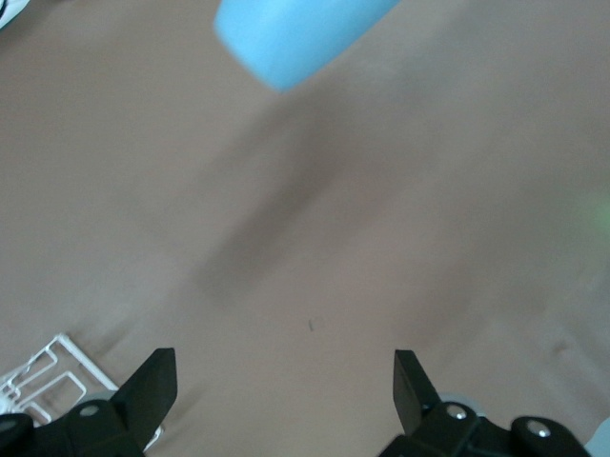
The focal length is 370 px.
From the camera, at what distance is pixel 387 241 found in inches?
24.93

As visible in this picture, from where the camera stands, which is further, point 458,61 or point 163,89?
point 458,61

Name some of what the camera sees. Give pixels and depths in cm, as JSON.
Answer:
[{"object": "cup holder", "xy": [43, 376], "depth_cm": 58.5}]

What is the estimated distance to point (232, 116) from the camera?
60.7 centimetres

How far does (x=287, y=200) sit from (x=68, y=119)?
0.372 meters

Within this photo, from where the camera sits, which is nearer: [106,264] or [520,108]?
[106,264]

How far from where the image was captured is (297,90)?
0.616 m

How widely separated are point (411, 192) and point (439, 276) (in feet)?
0.507

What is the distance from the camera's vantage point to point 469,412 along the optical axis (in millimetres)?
104

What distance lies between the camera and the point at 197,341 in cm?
60.8

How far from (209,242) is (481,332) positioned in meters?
0.500

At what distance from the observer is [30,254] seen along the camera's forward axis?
583mm

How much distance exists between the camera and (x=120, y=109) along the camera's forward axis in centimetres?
59.1

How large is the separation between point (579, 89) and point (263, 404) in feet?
2.575

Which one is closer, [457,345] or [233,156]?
[233,156]

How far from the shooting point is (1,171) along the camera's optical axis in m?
0.577

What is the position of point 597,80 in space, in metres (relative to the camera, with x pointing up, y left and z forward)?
(0.275, -0.521, 0.661)

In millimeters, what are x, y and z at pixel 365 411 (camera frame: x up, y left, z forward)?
(-311, -100, 636)
